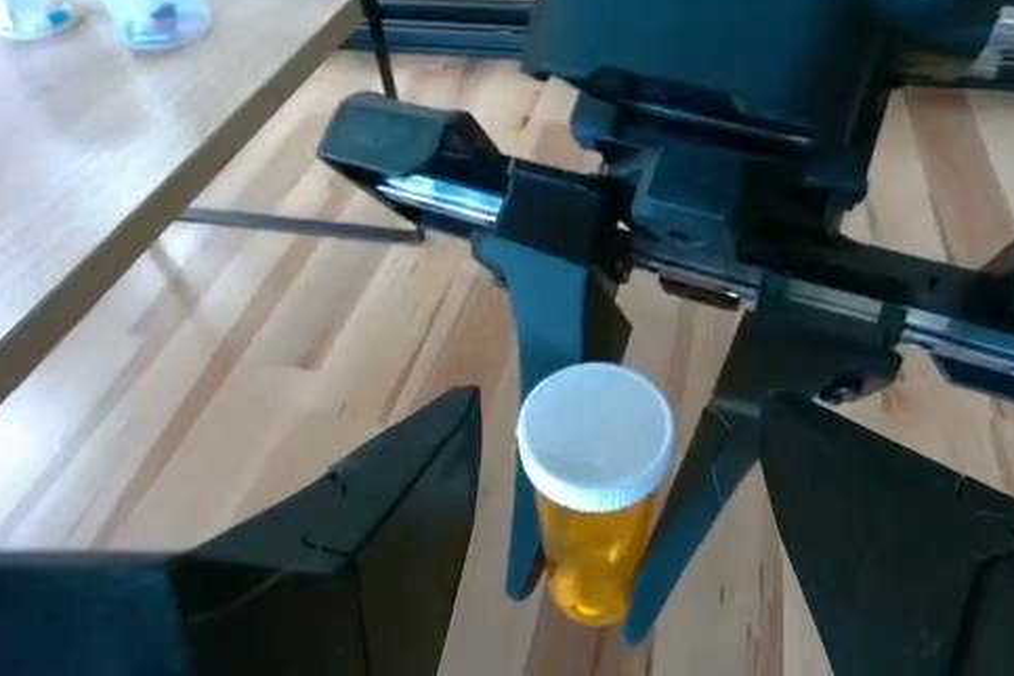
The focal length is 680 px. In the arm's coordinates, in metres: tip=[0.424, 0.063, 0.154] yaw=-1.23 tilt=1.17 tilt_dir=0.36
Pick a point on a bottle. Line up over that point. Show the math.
Bottle: pixel (595, 488)
Going straight down, the gripper lands at: (633, 443)
Gap right in the picture ≈ -0.007 m
Gap up in the picture ≈ -0.007 m
Picture right, in the arm's axes = (cos(yaw), sin(yaw)) = (cos(-1.23), sin(-1.23)) = (0.334, -0.942)
Picture up, in the arm's axes = (-sin(yaw), cos(yaw)) = (0.942, 0.334)
Move = gap right · picture right + gap up · picture up = -0.007 · (0.334, -0.942) + (-0.007) · (0.942, 0.334) = (-0.009, 0.004) m
Target = tip + move = (0.424, 0.063) + (-0.009, 0.004) = (0.415, 0.067) m
Distance to move = √((-0.009)² + 0.004²) = 0.010 m
Lined up before the move (within 0.02 m)? 0.010 < 0.02, so yes
